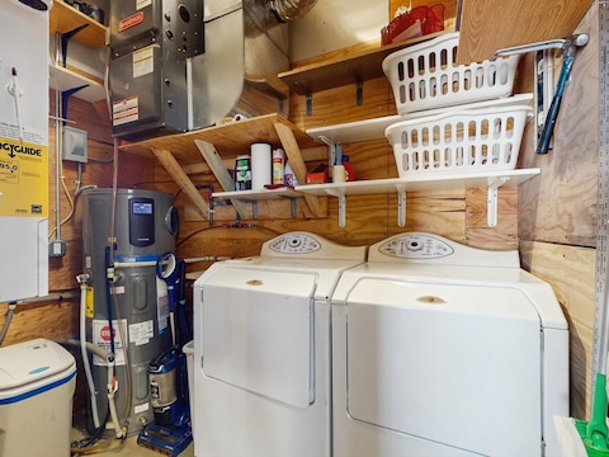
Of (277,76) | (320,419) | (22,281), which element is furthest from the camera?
(277,76)

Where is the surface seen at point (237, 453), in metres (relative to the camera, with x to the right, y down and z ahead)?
(-0.30, 1.01, 1.32)

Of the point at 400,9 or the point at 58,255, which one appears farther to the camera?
the point at 58,255

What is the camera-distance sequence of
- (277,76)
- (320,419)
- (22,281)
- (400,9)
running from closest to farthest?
1. (22,281)
2. (320,419)
3. (400,9)
4. (277,76)

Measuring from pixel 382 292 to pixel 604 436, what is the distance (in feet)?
2.04

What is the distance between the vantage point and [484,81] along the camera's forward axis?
3.93 feet

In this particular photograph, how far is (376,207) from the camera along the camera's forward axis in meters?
1.78

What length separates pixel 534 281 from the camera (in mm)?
1085

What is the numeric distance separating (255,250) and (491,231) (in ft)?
4.74

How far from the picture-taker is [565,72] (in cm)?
92

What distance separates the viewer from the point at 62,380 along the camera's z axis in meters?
1.49

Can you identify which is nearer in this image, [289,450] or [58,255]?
[289,450]

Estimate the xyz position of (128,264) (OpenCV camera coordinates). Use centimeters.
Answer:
(-110, 23, 183)

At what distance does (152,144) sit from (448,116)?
1.64 meters

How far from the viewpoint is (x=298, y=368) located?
1.16 meters

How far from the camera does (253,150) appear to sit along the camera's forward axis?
173 cm

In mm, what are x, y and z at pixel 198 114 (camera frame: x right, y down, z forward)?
(-668, -712, 1842)

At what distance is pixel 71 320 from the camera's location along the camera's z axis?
2.05 meters

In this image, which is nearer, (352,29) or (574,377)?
(574,377)

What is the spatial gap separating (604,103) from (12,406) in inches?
94.2

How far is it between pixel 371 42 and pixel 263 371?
1.91m

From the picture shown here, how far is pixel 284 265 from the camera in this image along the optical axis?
4.84ft

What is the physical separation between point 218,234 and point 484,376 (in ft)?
6.10
